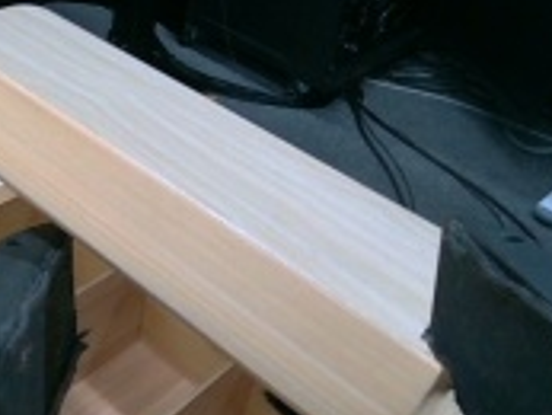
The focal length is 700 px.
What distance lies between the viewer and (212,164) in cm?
51.5

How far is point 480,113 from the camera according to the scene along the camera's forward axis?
7.166 feet

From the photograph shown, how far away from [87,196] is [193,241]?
0.02m

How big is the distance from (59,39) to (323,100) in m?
1.40

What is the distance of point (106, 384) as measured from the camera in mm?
336

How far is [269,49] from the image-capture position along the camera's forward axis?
1.88 meters

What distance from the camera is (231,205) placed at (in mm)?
482

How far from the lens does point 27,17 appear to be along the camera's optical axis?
635 mm

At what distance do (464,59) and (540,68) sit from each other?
26.6cm

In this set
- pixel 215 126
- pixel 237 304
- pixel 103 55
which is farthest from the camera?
pixel 103 55

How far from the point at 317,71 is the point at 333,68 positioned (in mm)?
51

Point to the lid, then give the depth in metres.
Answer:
(4, 145), 0.103 metres

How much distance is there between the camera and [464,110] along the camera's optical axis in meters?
2.17

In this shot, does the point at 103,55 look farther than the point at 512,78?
No

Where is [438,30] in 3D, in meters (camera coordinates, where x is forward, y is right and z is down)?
(2.262, 0.501, -0.555)

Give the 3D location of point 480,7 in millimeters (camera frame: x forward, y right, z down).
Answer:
(2109, 585, -579)

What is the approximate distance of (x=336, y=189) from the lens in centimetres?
52.6

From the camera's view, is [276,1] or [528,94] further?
[528,94]
